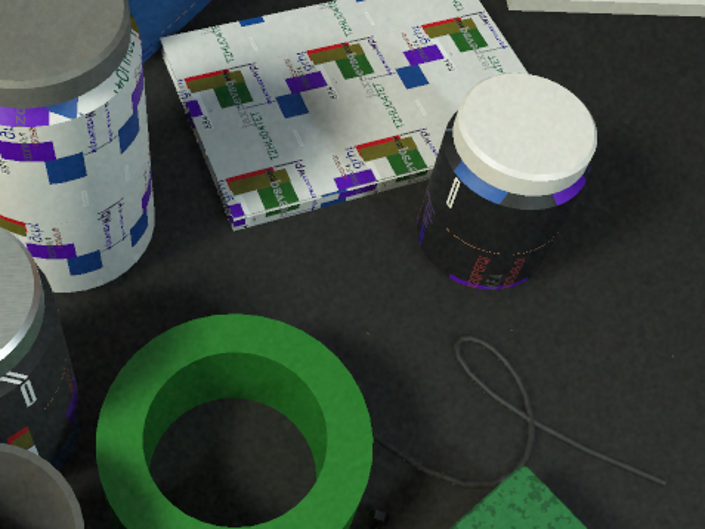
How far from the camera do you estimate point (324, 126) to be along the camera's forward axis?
537mm

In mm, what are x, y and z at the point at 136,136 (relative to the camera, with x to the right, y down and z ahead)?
(-94, -56, 412)

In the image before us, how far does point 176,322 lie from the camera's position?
0.472m

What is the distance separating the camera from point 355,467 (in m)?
0.395

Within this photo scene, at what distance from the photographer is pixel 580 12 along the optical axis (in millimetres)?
625

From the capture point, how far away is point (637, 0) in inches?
24.45

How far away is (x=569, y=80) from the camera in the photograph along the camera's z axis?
59.4 centimetres

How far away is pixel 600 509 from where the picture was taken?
451mm

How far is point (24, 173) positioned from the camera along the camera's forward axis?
38.4 centimetres

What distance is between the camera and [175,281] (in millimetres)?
484
